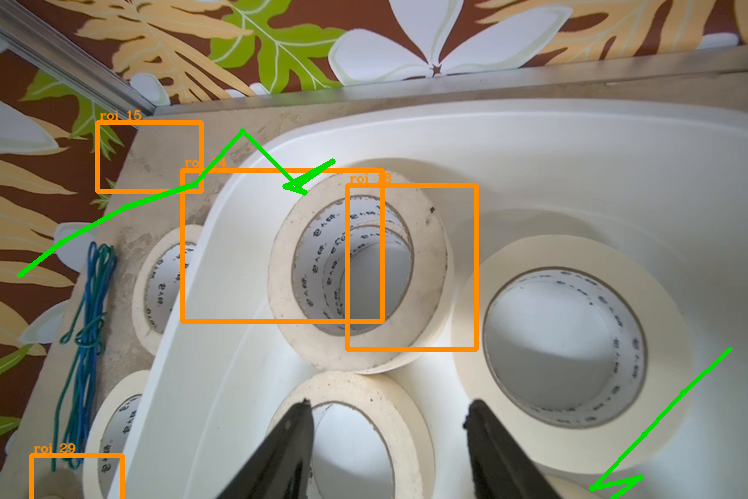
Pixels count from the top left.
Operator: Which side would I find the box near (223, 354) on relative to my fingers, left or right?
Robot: Left.
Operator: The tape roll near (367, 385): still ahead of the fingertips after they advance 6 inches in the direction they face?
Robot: No.
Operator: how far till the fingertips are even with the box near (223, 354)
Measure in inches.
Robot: 4 inches.
